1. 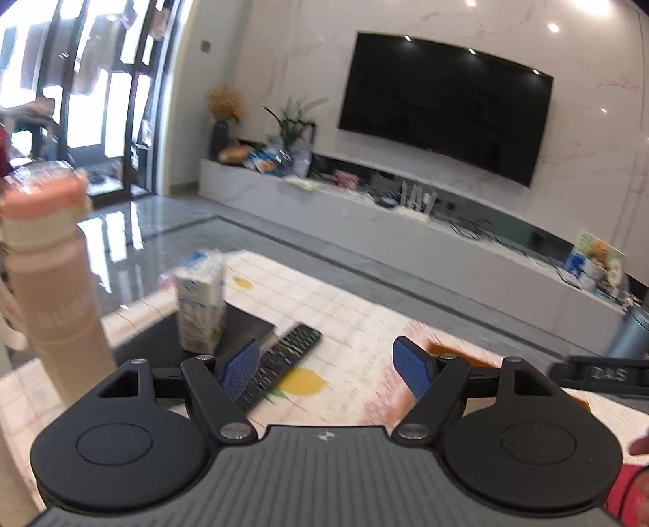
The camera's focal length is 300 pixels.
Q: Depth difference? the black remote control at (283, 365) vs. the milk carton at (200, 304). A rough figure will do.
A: 0.05 meters
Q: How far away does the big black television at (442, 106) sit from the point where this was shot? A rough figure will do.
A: 1.40 meters
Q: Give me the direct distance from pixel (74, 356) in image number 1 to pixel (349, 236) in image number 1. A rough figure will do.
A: 1.67 meters
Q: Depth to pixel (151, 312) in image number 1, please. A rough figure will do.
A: 0.39 meters
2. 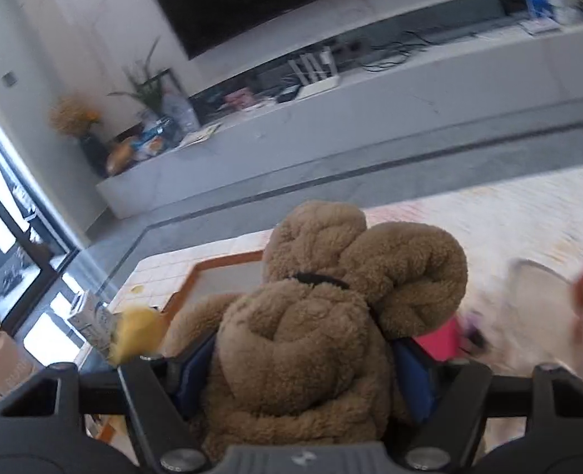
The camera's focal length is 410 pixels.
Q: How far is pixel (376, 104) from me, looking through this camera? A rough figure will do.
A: 1.70 meters
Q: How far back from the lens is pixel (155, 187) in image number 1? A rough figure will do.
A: 2.17 meters
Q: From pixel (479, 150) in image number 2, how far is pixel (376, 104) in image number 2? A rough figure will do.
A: 0.50 meters
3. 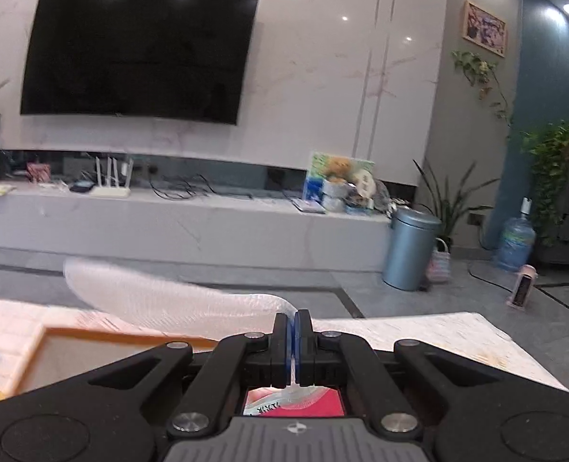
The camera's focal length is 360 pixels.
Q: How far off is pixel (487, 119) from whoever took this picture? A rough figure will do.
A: 2.12 meters
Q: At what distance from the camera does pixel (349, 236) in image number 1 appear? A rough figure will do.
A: 1.78 meters
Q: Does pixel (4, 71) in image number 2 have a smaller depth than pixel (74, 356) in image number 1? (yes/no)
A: no
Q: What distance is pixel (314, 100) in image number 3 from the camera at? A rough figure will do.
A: 1.83 meters
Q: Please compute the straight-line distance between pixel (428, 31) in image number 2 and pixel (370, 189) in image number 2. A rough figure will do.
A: 0.82 meters
